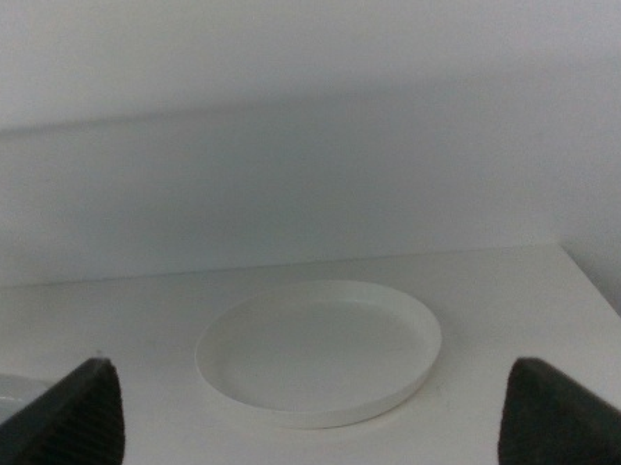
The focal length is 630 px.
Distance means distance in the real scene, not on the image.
Based on this photo, what's the distance between pixel 160,74 and pixel 389,207? Answer in a sentence. I get 25.5 centimetres.
Which is farther out, pixel 389,207 or the white bowl at 320,353? Tell me briefly. Pixel 389,207.
What is the distance between the camera and pixel 160,74? Tell me briefly. About 58.0 centimetres from the camera.
Distance of pixel 170,100 from the lens? Answer in a sentence. I'd say 58.9 centimetres.
how far away is pixel 329,238 from the white bowl at 320,353
Tell me briefly. Looks like 18.6 centimetres.
